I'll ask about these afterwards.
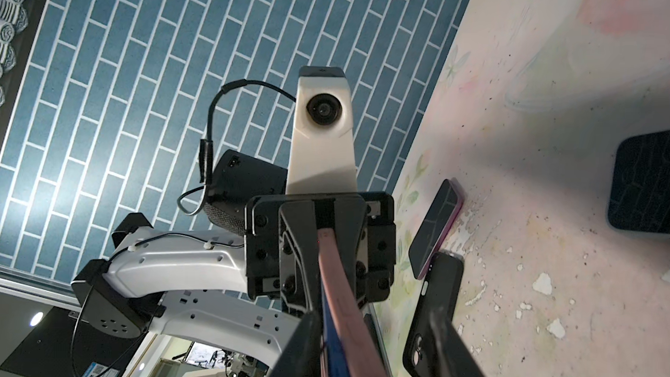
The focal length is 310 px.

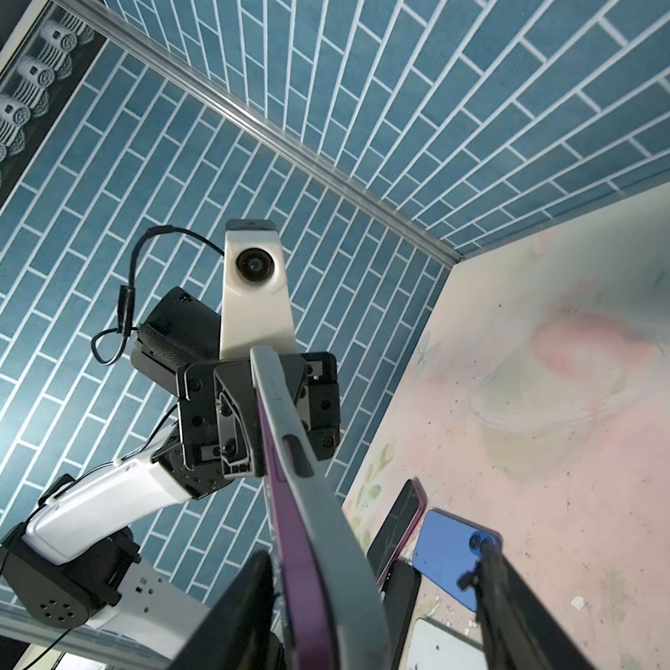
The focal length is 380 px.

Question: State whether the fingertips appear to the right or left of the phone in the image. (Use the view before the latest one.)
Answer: left

